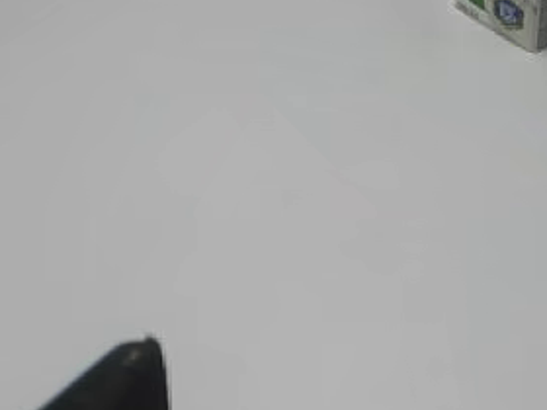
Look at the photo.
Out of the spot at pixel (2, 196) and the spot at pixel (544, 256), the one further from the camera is the spot at pixel (2, 196).
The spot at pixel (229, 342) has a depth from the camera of 39.9 cm.
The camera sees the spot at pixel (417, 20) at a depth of 52.2 cm.
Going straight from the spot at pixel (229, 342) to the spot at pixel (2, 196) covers 14.3 cm.
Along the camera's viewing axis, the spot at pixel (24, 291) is 43.2 cm out.
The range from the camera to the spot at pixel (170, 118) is 49.3 cm.
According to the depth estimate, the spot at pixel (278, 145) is 47.1 cm from the camera.
